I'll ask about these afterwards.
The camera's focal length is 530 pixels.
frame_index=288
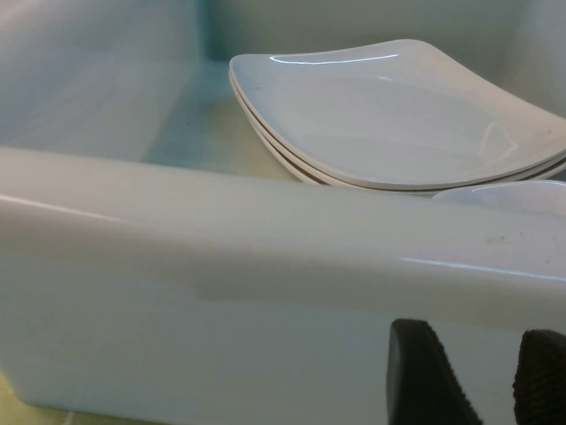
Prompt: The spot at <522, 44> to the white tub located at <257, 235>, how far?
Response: 0.479 metres

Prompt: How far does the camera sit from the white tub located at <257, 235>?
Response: 0.100 metres

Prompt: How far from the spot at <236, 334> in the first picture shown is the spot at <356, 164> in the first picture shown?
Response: 0.242 metres

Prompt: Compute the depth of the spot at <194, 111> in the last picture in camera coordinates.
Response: 0.468 metres

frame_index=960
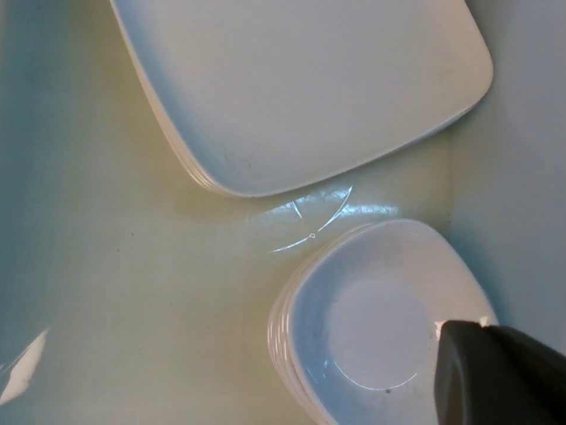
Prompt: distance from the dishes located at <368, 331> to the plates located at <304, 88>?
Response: 0.164 metres

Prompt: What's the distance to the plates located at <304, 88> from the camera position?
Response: 0.358 metres

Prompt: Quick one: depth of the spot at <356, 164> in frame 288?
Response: 0.368 metres

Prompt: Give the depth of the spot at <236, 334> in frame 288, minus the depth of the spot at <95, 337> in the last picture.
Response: -0.198 metres

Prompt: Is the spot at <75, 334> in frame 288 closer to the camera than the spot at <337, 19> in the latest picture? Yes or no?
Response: yes

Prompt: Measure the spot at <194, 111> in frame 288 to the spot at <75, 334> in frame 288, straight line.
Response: 0.332 metres

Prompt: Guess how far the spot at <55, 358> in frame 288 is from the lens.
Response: 0.174 metres

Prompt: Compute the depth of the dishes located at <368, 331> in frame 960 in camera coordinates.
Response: 0.331 metres

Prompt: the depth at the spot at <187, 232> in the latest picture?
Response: 0.363 metres

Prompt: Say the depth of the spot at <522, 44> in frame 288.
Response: 0.493 metres

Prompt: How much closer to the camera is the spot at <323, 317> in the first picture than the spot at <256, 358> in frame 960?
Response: 0.231 metres

